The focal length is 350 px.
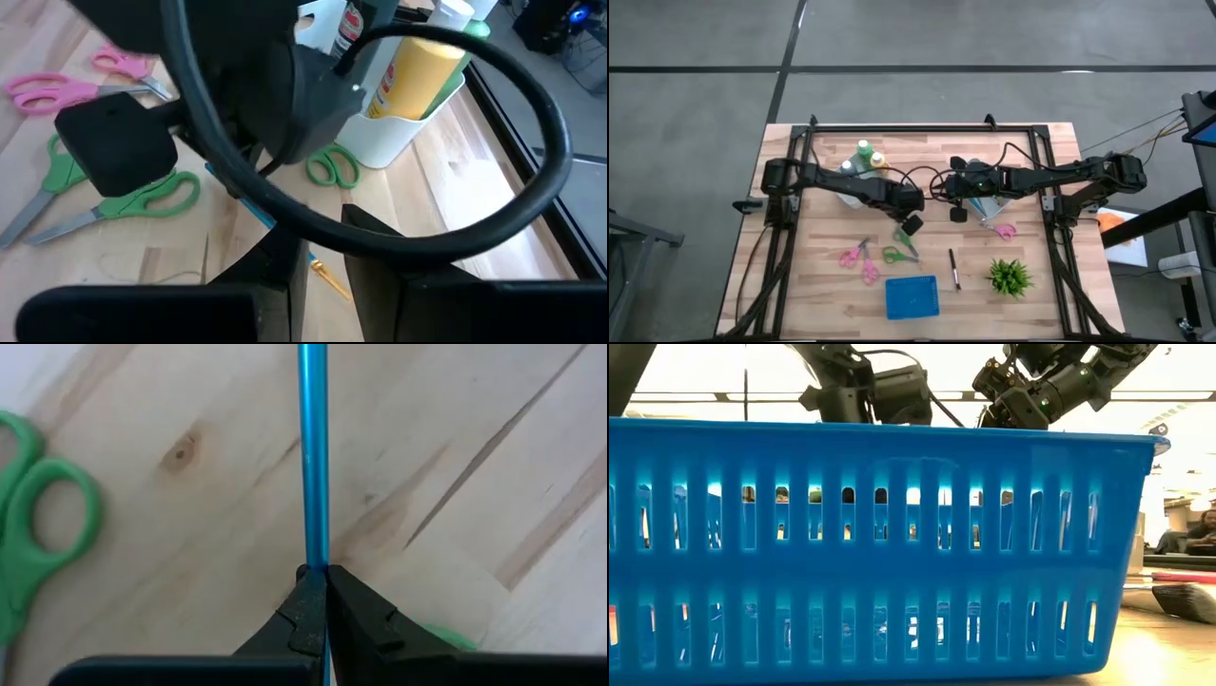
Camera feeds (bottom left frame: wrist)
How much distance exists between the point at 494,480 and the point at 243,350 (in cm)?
10.3

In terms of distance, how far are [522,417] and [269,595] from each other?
4.50 inches

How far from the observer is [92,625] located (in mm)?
121

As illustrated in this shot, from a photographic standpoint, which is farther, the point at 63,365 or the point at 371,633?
the point at 63,365

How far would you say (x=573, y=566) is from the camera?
5.40 inches

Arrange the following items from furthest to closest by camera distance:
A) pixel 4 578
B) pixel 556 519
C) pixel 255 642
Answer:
1. pixel 556 519
2. pixel 4 578
3. pixel 255 642

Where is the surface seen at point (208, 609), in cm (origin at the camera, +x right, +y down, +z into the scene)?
(-3.5, 3.5, 12.5)

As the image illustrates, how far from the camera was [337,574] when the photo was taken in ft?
0.323

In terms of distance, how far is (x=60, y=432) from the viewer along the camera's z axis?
115mm

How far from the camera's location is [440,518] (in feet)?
0.429

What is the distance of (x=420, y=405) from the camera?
0.127 metres

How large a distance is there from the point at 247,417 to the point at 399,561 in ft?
0.250

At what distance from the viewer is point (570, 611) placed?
0.138m

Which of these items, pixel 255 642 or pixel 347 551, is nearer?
pixel 255 642

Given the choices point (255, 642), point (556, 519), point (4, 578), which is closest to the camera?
point (255, 642)

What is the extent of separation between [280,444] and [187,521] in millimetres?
43

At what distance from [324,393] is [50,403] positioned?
0.093 metres

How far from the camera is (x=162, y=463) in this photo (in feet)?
0.392

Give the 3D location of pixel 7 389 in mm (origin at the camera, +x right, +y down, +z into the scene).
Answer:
(-100, -42, 113)

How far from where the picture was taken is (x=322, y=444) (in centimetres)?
10.3

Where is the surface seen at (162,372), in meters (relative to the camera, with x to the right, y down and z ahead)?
(-0.049, -0.049, 0.117)

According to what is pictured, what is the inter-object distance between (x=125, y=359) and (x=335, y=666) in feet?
0.387

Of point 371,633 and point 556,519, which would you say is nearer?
point 371,633
